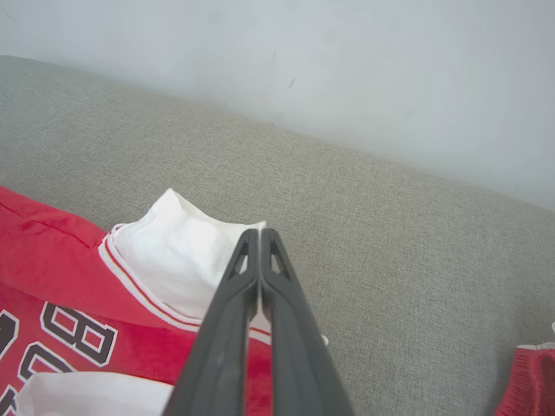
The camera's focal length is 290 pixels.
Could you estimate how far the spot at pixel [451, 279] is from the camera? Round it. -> I'd say 25 centimetres.
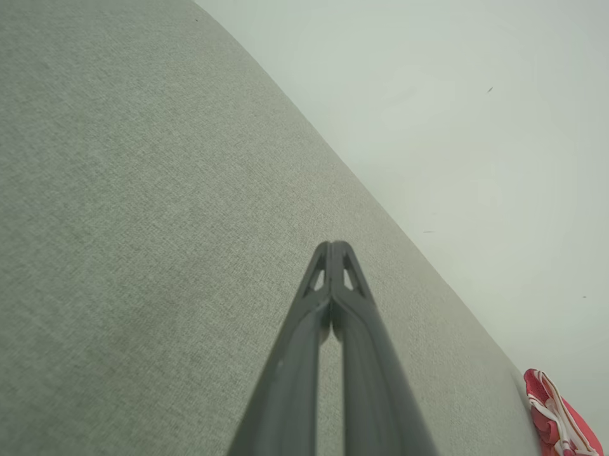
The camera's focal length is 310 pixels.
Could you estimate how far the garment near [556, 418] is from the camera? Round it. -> I'd say 43 centimetres.
